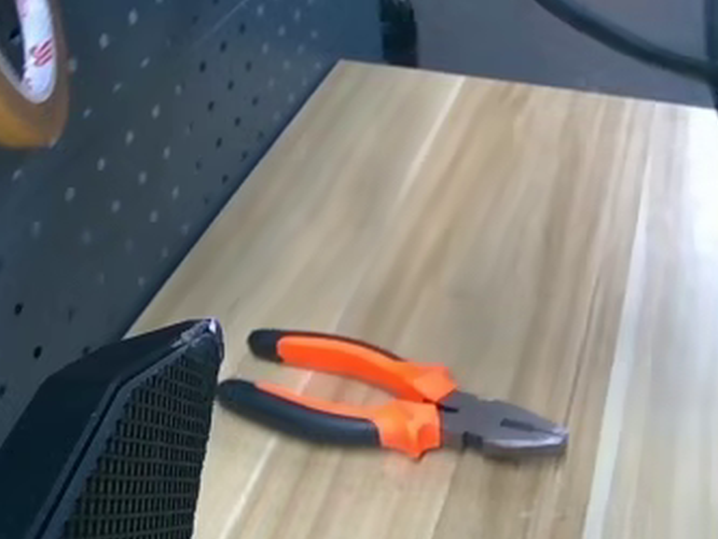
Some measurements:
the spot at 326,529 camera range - 337 millimeters
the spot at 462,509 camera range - 339 millimeters
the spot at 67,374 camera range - 85 millimeters
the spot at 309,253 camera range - 468 millimeters
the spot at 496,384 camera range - 387 millimeters
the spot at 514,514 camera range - 335 millimeters
